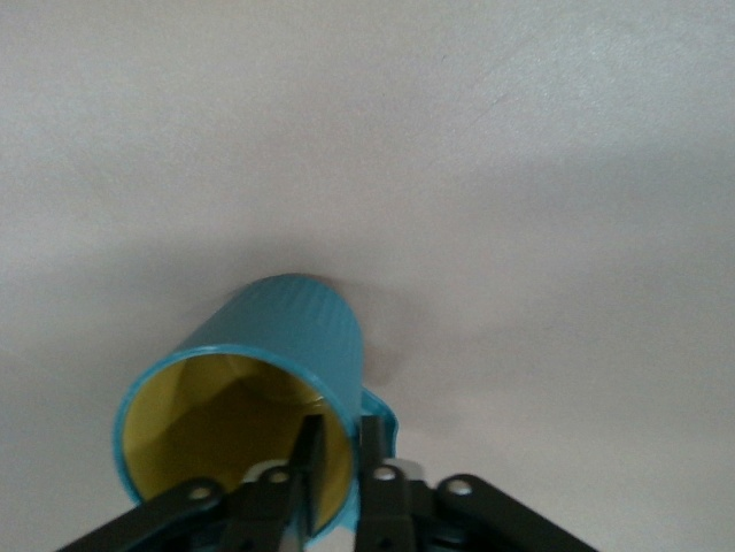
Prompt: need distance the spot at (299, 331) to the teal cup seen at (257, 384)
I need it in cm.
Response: 8.2 cm

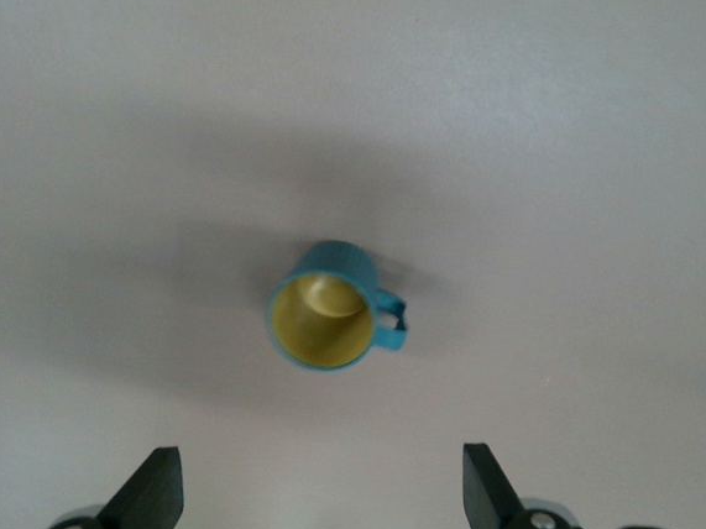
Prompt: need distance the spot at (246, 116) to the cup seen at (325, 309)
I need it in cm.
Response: 18.1 cm

